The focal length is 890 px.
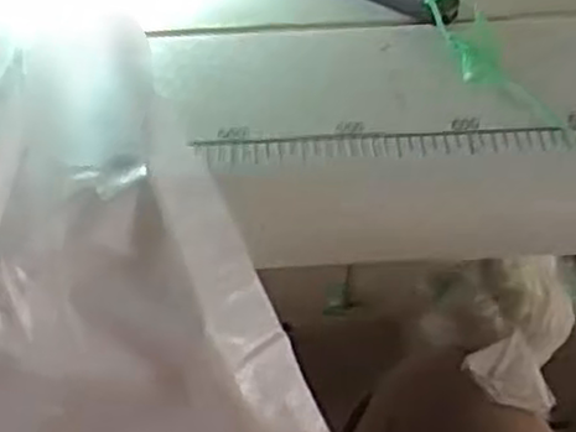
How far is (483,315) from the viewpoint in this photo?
53.3 centimetres

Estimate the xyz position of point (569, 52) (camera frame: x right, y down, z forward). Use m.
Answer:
(0.125, -0.073, 0.405)

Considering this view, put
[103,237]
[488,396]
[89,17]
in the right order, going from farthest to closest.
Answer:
[488,396]
[89,17]
[103,237]

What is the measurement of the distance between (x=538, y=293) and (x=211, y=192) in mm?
252

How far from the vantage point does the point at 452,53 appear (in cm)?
39.6

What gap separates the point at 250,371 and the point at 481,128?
0.140 metres

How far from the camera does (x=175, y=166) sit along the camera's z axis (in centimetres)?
35.8

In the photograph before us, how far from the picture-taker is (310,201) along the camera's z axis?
1.217 feet

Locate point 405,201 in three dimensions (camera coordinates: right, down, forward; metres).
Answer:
(0.049, -0.006, 0.375)

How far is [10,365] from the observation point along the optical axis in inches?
14.01

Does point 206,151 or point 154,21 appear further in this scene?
point 154,21

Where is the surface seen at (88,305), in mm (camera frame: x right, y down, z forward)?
(-81, 36, 362)

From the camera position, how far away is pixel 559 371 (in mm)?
999

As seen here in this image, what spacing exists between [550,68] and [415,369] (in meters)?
0.228

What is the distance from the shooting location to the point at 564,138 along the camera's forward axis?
1.250 ft

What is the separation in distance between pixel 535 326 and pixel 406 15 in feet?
0.702

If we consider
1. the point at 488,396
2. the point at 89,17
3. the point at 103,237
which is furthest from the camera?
the point at 488,396

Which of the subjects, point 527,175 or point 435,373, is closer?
point 527,175

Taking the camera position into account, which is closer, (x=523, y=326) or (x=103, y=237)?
(x=103, y=237)

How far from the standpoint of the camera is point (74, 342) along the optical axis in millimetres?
363

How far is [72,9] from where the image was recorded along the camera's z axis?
1.348 feet

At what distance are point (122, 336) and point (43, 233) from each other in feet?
0.175

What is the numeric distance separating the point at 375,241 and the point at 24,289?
5.73 inches
